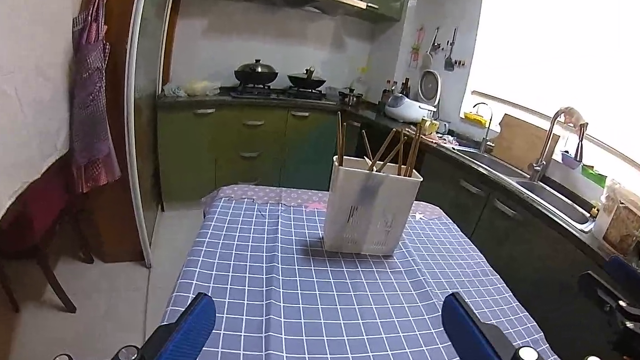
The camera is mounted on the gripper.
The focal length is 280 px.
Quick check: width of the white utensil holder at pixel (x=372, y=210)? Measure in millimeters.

140 mm

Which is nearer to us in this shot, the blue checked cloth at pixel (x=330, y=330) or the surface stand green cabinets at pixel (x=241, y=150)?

the blue checked cloth

